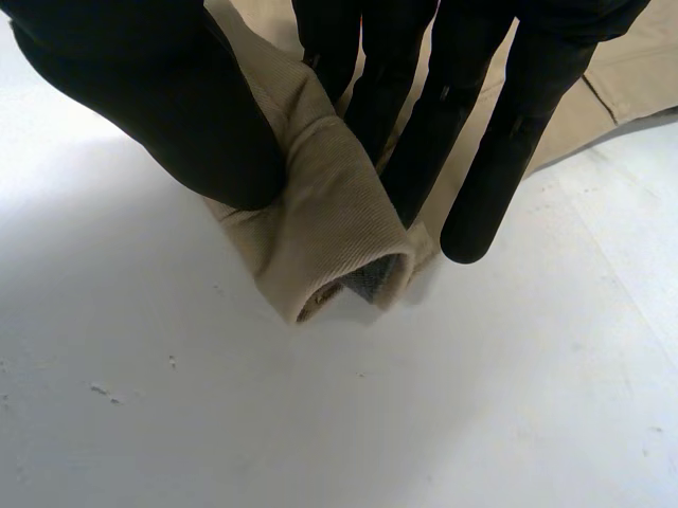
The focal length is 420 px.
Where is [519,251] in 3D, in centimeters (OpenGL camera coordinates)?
(7.6, 0.0, -17.2)

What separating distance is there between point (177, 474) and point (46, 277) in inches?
2.38

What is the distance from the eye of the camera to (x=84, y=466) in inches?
3.82

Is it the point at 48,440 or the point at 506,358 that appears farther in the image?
the point at 506,358

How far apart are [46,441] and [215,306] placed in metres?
0.049

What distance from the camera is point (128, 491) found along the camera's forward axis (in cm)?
9.8

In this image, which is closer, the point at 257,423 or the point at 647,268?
the point at 257,423

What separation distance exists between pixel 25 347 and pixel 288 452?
71 mm

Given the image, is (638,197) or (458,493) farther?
(638,197)

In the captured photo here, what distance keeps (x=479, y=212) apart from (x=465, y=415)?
0.067 meters

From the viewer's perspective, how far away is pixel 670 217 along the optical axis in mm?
224

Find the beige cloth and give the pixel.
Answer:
(329, 222)

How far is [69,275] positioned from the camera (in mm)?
109

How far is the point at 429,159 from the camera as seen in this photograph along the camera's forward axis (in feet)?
0.458

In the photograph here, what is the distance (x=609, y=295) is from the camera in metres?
0.182

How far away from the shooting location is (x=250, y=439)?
4.34 inches

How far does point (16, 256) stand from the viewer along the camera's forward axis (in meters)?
0.106

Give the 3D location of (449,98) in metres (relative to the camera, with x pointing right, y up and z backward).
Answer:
(0.038, 0.050, -0.138)
